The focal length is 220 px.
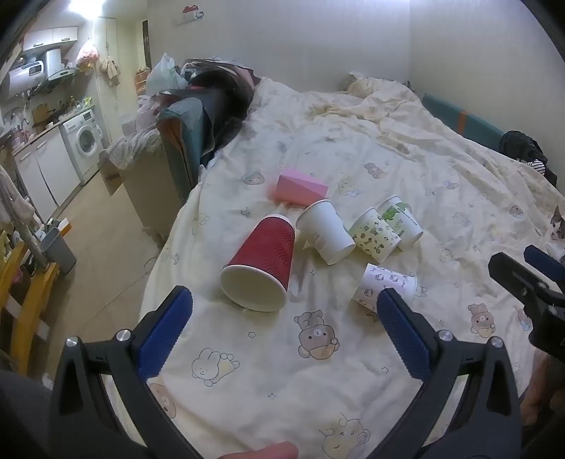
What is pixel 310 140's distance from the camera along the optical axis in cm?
65.8

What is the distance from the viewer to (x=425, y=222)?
1.287 feet

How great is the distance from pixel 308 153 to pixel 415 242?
0.38m

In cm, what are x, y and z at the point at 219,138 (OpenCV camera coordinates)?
(-21.3, -29.3, 65.8)

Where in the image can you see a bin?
(58,249)

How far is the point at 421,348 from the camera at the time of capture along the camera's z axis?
2.32 inches

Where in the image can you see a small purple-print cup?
[387,284]

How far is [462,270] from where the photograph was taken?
11.98 inches

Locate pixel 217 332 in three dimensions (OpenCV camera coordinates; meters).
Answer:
(-0.080, 0.127, 0.230)

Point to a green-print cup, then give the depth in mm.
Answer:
(401, 222), 328 mm

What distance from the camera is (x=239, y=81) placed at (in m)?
0.96

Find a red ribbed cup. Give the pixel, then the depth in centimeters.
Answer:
(260, 263), 24.0 centimeters

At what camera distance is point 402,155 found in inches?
25.25

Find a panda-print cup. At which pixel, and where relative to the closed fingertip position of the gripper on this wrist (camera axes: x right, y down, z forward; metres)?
(374, 235), offset (0.137, -0.022, 0.179)

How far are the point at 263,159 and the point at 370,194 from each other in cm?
26.4

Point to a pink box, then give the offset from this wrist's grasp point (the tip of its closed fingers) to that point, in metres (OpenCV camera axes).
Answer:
(300, 187), offset (0.032, -0.110, 0.281)

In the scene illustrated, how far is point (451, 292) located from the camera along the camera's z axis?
0.28 meters

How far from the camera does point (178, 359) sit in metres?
0.18

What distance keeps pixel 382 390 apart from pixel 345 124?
0.96m

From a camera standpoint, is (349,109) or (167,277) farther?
(349,109)

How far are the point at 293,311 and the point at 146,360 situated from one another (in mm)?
235

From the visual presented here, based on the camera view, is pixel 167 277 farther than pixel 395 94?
No

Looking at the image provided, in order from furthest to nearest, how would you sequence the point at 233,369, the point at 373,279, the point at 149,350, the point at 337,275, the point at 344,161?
the point at 344,161 → the point at 337,275 → the point at 373,279 → the point at 233,369 → the point at 149,350
